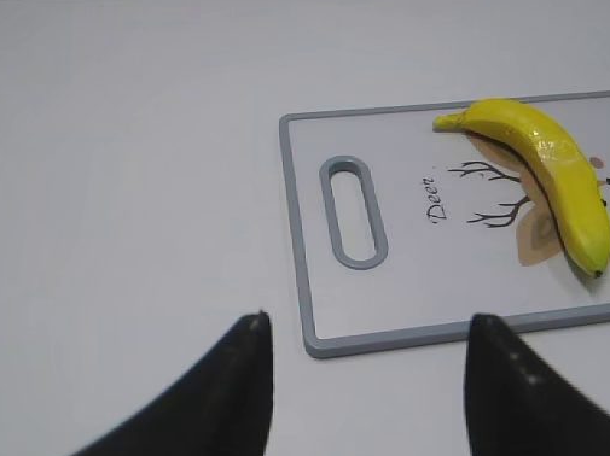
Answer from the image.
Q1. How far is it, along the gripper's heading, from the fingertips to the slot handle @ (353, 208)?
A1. About 31.9 cm, forward only.

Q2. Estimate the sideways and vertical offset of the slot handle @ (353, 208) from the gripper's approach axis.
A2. It's 0.8 cm left and 8.9 cm down in the gripper's frame.

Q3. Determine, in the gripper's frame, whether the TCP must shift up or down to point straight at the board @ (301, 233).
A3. In the tool frame, the vertical direction toward the board @ (301, 233) is down.

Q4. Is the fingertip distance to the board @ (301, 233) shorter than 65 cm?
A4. Yes

